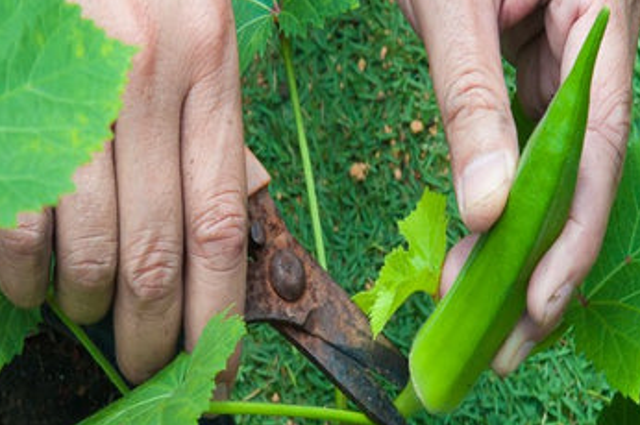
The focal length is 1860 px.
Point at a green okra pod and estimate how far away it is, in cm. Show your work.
Position in the image: (505, 246)
Endpoints: (428, 409), (605, 10)
Size in pixels = sqrt((605 - 428)^2 + (409 - 10)^2) = 436 px
True size: about 11.6 cm
Depth = focal length * true size / size in pixels = 1860 * 11.6 / 436 = 49.5 cm
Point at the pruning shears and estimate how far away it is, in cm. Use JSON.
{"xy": [319, 316], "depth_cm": 52.1}
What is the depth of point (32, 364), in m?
0.607
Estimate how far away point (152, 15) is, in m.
0.507
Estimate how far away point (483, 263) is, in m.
0.498
